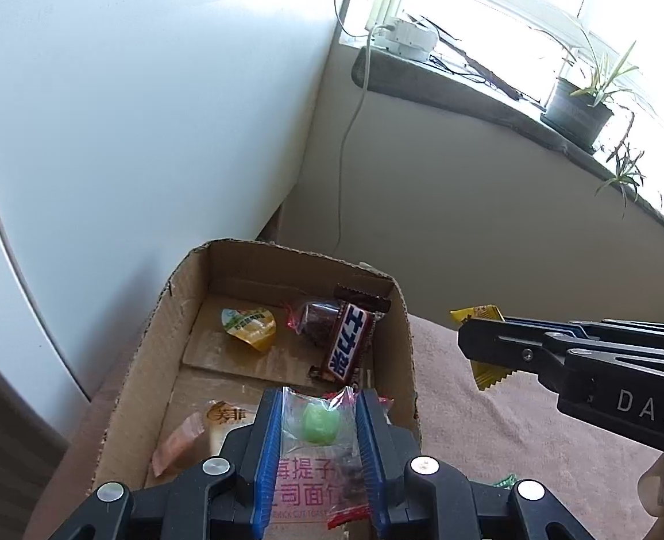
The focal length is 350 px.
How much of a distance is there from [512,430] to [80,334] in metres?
0.366

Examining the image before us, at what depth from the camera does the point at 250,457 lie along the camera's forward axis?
7.5 centimetres

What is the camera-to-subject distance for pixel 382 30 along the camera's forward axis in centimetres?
55.8

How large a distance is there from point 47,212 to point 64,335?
0.081m

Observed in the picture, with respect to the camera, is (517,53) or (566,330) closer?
(566,330)

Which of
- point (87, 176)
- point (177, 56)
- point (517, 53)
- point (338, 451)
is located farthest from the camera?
point (517, 53)

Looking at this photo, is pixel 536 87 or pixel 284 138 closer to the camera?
pixel 284 138

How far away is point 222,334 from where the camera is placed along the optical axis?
0.274 metres

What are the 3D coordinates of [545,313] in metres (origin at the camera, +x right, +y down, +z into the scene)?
(0.548, 0.097, 0.783)

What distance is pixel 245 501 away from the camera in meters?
0.063

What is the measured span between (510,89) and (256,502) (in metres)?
1.108

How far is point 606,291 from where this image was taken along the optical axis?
70.1 cm

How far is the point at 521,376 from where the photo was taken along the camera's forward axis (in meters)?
0.330

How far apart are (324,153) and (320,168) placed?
33 mm

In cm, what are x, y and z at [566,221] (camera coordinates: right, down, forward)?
(50.6, -11.8, 64.2)

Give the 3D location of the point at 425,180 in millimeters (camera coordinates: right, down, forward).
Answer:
(187, -182, 675)

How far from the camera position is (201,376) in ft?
0.802

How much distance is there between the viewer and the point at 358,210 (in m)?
0.749

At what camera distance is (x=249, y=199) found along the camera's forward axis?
1.574 ft

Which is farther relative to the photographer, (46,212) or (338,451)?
(46,212)

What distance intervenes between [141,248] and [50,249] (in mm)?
101

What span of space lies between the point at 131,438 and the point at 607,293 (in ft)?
3.243

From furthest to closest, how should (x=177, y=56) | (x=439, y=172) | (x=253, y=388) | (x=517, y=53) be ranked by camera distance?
1. (x=517, y=53)
2. (x=439, y=172)
3. (x=253, y=388)
4. (x=177, y=56)
